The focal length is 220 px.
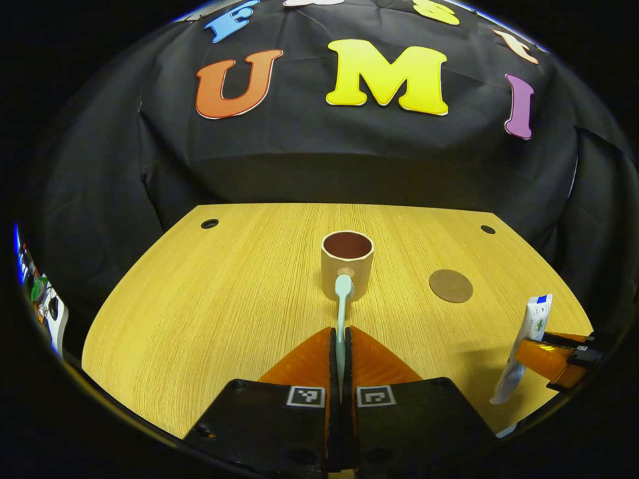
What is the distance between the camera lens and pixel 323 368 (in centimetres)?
8.8

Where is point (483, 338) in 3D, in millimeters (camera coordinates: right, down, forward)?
(227, 163, 198)

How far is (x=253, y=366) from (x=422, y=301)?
256mm

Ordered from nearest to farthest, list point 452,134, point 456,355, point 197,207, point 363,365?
point 363,365 → point 456,355 → point 452,134 → point 197,207

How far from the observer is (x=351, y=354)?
0.101 m

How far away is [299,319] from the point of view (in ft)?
0.870

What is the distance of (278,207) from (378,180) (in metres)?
0.288

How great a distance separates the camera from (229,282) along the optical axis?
0.322 metres

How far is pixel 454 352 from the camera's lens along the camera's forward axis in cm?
19.3

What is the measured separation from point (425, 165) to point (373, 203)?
0.667ft

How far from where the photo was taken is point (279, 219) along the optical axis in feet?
1.659

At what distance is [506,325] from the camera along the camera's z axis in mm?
205

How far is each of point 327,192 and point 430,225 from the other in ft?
0.975

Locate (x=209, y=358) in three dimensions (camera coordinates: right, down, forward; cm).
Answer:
(-14.6, 16.7, 20.0)

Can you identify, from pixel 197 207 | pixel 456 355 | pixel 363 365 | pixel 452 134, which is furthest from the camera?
pixel 197 207

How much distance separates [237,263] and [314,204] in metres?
0.306

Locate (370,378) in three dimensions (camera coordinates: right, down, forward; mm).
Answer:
(21, 74, 76)

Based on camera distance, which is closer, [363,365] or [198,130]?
[363,365]

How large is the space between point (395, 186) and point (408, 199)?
0.063 meters

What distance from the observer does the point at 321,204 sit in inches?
22.92

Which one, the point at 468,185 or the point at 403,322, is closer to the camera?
the point at 403,322

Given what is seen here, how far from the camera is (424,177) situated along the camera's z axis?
1.722 ft
